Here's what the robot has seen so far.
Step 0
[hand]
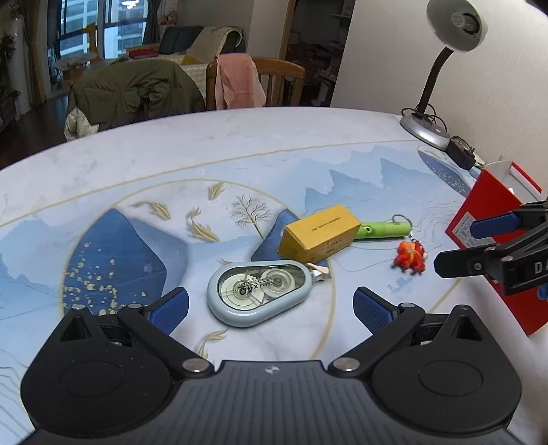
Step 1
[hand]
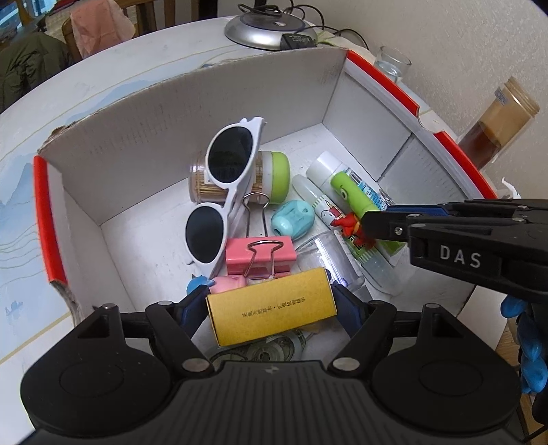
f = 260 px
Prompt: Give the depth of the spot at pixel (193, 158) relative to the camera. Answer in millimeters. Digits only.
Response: 197

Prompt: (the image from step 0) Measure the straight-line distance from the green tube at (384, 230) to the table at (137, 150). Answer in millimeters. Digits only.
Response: 343

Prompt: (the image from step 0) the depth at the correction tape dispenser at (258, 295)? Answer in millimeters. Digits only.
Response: 185

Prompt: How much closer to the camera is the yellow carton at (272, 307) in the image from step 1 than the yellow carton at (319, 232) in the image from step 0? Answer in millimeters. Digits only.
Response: 86

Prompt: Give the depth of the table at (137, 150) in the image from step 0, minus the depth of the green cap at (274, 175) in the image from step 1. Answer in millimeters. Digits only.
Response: 129

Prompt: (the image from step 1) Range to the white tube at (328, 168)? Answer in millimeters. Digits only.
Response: 224

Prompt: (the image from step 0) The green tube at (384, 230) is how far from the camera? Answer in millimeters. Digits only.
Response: 255

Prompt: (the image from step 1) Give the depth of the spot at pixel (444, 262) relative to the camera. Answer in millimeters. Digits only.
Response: 88

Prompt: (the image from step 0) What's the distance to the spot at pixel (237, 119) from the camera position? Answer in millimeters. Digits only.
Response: 440

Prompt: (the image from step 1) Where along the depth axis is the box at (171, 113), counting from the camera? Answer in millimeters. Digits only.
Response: 165

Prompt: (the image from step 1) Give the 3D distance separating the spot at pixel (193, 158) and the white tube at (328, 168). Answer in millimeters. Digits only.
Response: 118

